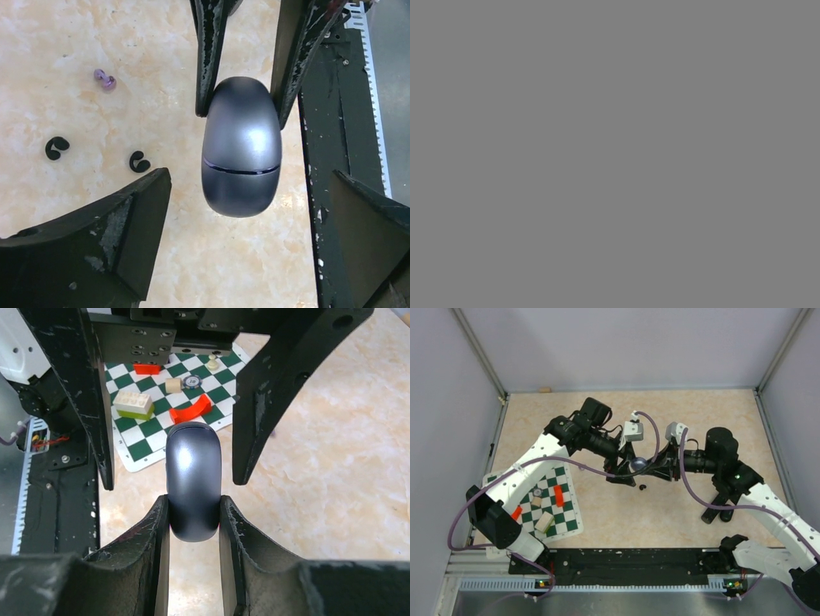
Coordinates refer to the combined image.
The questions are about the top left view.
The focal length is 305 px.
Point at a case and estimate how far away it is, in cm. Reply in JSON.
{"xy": [240, 154], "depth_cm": 9.3}
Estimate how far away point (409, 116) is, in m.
0.48
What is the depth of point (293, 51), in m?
0.11
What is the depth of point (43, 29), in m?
0.37
